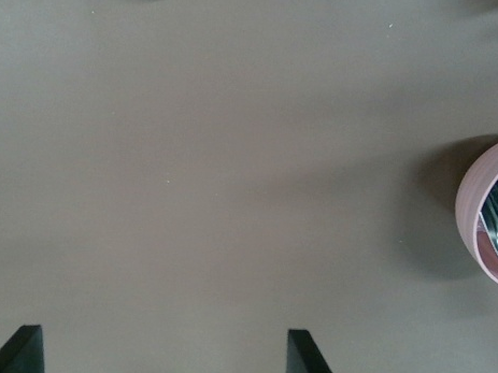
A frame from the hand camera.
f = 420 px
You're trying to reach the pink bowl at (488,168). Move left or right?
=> right
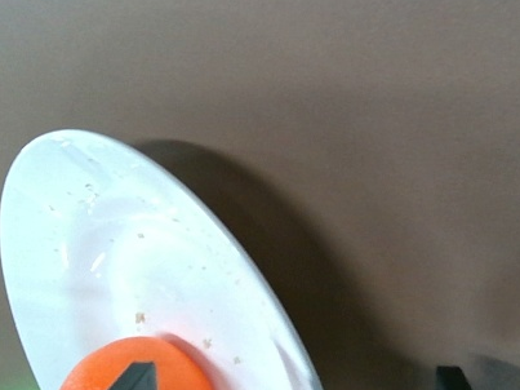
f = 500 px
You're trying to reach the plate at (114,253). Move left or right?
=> left
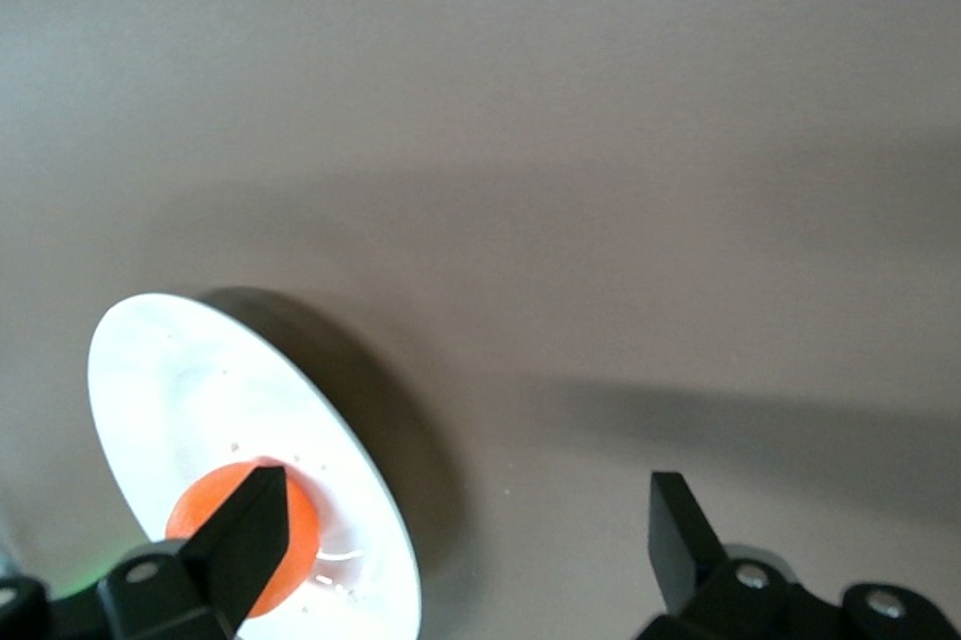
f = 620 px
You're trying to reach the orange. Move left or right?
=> left
